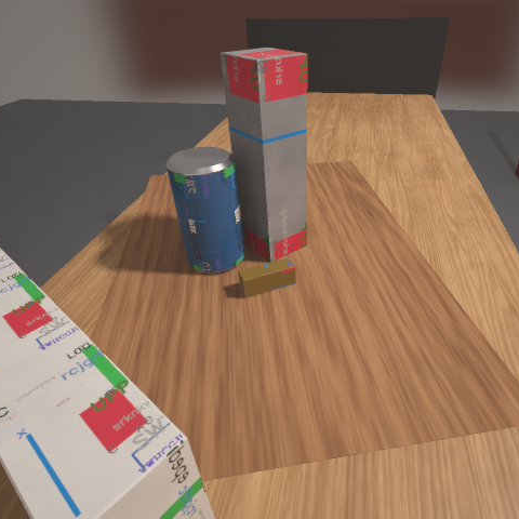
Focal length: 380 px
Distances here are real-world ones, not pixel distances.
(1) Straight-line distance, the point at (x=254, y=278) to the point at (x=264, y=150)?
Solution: Around 123 mm
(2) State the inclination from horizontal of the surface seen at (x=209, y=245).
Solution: Around 90 degrees
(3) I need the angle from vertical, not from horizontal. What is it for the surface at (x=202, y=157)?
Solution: Around 90 degrees
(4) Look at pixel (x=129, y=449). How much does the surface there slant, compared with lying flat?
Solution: Around 0 degrees
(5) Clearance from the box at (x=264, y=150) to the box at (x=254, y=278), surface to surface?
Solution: Around 28 mm
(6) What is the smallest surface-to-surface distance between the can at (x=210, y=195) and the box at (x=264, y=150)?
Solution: Around 10 mm
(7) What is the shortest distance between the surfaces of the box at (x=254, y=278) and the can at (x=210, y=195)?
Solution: Around 31 mm
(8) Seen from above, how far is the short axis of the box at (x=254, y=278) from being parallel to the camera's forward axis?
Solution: Around 19 degrees
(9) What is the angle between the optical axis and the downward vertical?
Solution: Around 54 degrees
